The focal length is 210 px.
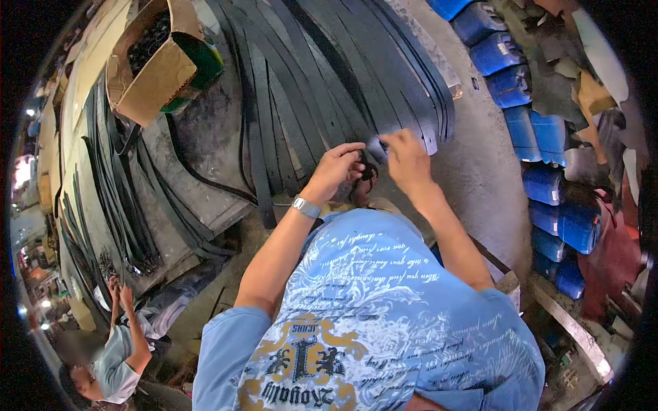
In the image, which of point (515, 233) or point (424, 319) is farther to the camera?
point (515, 233)

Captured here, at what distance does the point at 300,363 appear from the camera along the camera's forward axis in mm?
157

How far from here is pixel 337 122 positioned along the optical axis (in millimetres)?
464

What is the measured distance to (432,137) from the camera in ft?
1.559

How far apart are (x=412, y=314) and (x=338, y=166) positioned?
27.5 centimetres

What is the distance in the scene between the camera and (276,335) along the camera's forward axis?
0.196m

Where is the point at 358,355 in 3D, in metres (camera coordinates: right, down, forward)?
(0.024, 0.132, 0.165)

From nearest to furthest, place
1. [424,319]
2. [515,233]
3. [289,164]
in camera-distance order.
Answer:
[424,319], [289,164], [515,233]

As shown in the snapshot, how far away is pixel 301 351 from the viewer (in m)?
0.169

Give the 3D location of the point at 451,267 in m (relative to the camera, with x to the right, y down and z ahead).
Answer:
(0.228, 0.101, 0.350)

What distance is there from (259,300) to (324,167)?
0.855ft

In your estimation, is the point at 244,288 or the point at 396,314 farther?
the point at 244,288

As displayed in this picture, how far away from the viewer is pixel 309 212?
372 mm

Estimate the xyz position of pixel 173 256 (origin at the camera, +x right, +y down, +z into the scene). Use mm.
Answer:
(-579, 151, 591)

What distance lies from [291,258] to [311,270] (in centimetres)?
6.5

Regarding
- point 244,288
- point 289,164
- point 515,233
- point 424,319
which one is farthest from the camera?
point 515,233

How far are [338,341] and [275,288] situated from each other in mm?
188

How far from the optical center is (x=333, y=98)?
1.463ft

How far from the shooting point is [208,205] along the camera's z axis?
0.533 meters

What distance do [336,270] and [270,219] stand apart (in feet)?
1.002

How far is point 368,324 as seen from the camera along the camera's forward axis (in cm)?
19.9

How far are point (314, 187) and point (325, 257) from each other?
0.409 ft
